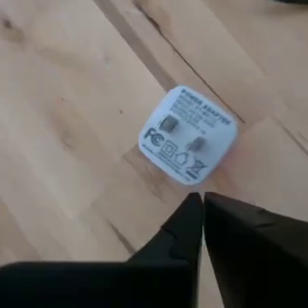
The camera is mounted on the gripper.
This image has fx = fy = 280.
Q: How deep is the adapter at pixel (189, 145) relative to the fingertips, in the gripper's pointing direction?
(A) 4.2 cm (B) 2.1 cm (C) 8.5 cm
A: (A) 4.2 cm
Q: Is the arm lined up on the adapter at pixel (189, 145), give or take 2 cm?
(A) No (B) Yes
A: (B) Yes
